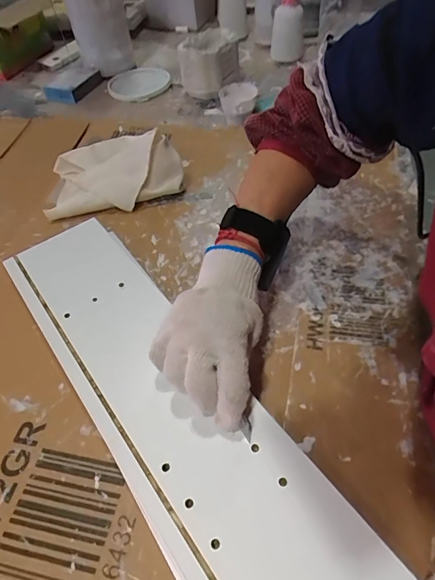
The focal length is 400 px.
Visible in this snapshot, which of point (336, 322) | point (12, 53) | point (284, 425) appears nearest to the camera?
point (284, 425)

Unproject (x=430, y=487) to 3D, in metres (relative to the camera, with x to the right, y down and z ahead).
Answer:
(0.167, 0.155, 0.312)

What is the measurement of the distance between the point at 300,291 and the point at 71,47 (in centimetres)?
82.0

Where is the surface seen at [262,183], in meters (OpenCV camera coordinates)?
(0.042, -0.100, 0.373)

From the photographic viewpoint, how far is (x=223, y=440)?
32.0 cm

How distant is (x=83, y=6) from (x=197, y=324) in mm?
820

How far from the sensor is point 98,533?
1.003ft

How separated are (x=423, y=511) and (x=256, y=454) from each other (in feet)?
0.437

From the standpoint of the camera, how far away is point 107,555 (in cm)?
29.7

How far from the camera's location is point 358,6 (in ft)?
2.022

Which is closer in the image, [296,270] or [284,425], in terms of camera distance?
[284,425]

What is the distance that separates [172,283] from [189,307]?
0.451 feet

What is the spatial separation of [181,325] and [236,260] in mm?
77

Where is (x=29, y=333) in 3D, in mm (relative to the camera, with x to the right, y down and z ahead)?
(-203, 47, 430)

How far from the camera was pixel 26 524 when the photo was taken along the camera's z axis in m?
0.313

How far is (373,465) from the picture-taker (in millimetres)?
323

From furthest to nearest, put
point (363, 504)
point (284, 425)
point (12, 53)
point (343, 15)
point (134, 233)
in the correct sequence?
point (12, 53)
point (343, 15)
point (134, 233)
point (284, 425)
point (363, 504)

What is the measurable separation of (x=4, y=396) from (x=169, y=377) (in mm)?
182

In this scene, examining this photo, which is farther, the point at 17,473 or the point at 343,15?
the point at 343,15

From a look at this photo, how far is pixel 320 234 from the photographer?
493 millimetres

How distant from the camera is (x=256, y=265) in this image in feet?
1.168

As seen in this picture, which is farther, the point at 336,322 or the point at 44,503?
the point at 336,322

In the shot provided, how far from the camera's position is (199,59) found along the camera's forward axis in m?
0.695
